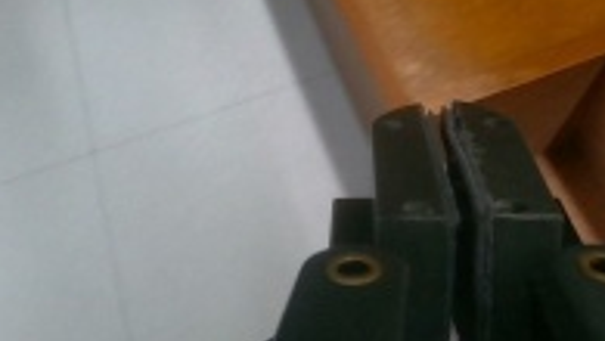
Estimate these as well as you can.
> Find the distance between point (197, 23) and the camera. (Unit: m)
0.253 m
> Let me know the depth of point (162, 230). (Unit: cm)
21.6 cm
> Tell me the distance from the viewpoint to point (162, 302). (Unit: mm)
205 mm
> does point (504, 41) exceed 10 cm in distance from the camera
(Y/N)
Y
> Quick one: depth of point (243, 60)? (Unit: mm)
242 mm
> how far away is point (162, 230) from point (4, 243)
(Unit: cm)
4.9 cm
